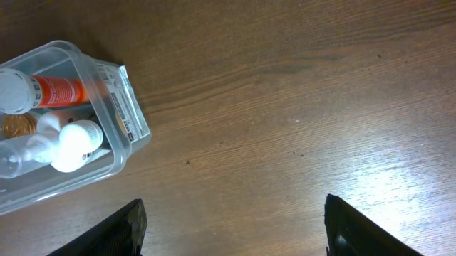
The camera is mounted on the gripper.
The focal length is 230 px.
For alignment with the container at column 55, row 60, would you move the gripper left or right?
Answer:
left
The gripper must shift which way to line up with the white cap at column 16, row 84, left or right?
Answer:
left
Depth of the white cap at column 16, row 84 from the viewer in m?
Answer:
about 0.171 m
Where is the white cap at column 16, row 84 vertically relative to where my hand is pointing, in the wrist camera image in m?
Answer:
up by 0.029 m
image from the wrist: is it up or down to get on the container at column 55, row 60
Answer:
up
How far into the scene is the container at column 55, row 60, counting from the camera in m?
Answer:
about 0.222 m
